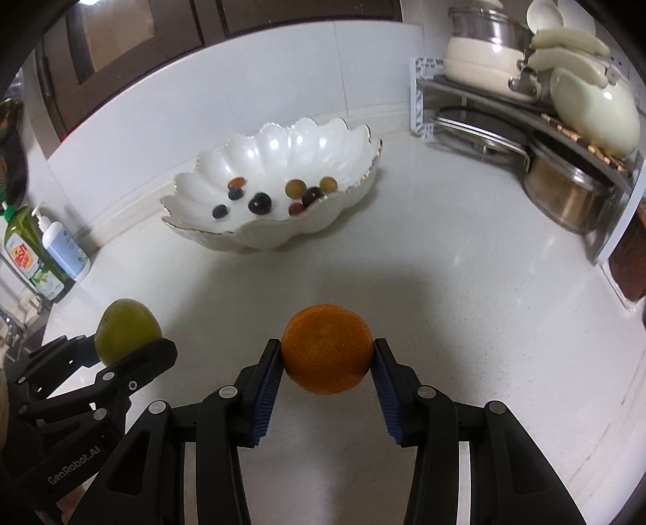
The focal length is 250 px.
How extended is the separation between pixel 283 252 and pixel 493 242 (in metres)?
0.233

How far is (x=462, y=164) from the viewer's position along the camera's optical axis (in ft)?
1.097

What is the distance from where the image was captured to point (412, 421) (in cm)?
6.6

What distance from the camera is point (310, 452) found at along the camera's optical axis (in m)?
0.142

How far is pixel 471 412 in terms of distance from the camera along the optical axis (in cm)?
6.7

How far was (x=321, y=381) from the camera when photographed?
0.100 m

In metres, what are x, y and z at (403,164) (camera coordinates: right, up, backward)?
(0.119, 0.177, -0.347)

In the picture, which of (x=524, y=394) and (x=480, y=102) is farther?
(x=480, y=102)

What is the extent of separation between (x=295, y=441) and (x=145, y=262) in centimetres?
32.0

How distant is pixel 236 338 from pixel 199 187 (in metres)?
0.247

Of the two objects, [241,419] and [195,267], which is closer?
[241,419]

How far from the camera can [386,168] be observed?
0.345 m

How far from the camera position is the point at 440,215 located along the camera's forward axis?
0.266 m

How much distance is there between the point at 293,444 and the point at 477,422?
0.432 feet

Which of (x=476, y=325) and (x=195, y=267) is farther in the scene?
(x=195, y=267)

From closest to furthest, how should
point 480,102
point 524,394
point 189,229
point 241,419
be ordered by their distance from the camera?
point 241,419 < point 524,394 < point 189,229 < point 480,102

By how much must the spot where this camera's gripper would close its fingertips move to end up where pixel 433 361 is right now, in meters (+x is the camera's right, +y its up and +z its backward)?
(0.079, -0.027, -0.040)

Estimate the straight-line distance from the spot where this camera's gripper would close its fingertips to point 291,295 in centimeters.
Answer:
10.5

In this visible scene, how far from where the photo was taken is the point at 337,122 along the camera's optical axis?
12.80 inches

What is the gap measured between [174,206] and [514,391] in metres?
0.405

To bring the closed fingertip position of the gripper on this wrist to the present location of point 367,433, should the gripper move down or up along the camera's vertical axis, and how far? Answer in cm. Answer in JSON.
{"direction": "down", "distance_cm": 7.0}

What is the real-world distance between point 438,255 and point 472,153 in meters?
0.291

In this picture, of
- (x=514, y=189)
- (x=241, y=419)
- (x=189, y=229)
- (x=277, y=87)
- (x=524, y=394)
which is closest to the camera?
(x=241, y=419)

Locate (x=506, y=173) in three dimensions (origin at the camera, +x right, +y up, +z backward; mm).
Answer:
(302, 175, -313)

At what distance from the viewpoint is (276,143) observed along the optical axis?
14.30 inches

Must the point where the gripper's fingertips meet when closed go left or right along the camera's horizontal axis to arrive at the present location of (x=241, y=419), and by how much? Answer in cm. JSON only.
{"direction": "left", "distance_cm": 2.9}

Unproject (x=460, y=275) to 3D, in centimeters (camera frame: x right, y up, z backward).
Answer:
(12.7, 0.2, -21.2)
